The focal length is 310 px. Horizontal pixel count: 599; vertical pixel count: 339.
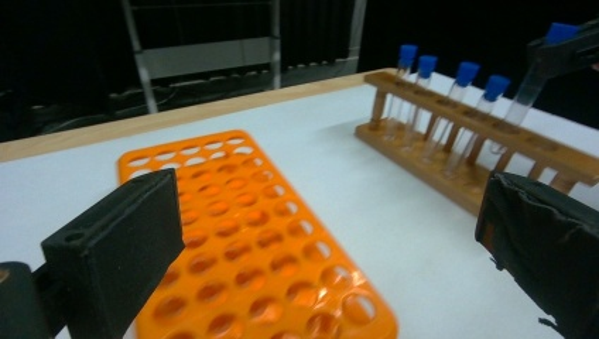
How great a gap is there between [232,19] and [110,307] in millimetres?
2184

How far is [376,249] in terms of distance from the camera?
0.264m

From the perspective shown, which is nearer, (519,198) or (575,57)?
(519,198)

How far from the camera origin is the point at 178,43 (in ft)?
6.054

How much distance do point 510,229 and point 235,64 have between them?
190.0cm

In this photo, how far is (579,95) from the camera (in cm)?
78.8

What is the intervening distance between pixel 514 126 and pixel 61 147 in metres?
0.526

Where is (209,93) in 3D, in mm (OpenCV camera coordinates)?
(-609, -517, 2078)

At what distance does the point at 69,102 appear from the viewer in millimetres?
1571

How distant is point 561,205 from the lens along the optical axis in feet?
0.214

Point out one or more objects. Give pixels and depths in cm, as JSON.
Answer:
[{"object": "orange rack", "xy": [262, 239], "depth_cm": 20.7}, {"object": "held tube", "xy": [530, 91], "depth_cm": 25.4}, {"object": "wooden rack", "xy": [513, 137], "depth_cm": 25.6}]

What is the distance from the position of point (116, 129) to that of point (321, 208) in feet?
1.120

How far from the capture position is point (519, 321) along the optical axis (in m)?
0.216

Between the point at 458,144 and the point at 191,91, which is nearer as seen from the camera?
the point at 458,144

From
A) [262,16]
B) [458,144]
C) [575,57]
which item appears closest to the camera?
[575,57]

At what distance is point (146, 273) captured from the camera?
7.2 cm

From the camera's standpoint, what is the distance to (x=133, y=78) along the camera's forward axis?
1.957m

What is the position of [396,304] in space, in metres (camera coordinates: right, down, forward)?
(0.070, 0.098, 0.223)
